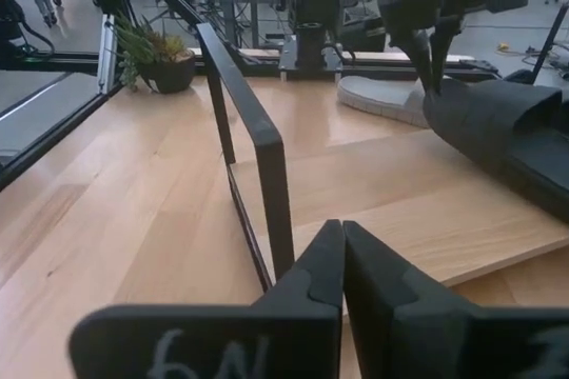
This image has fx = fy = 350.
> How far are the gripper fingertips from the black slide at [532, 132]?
30.6 centimeters
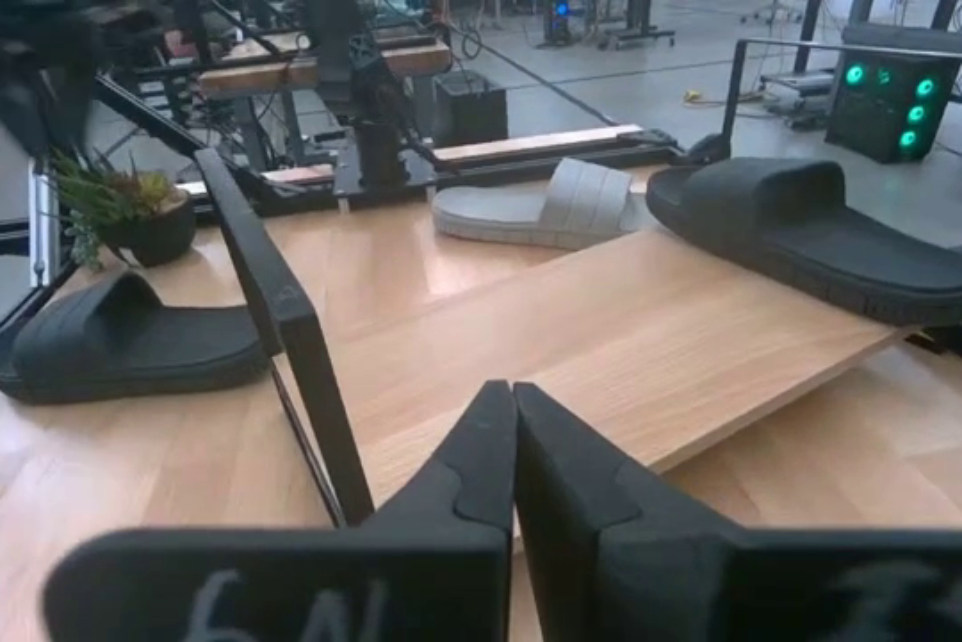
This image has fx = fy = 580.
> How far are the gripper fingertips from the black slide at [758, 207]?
34.4 centimeters
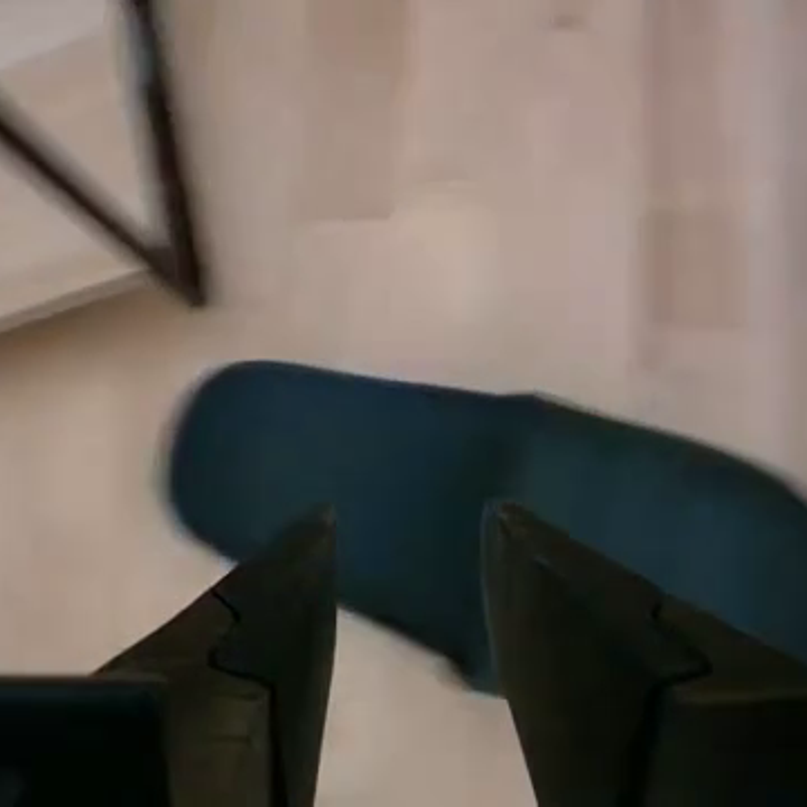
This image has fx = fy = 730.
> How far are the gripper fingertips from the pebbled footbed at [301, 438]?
15.5 centimeters
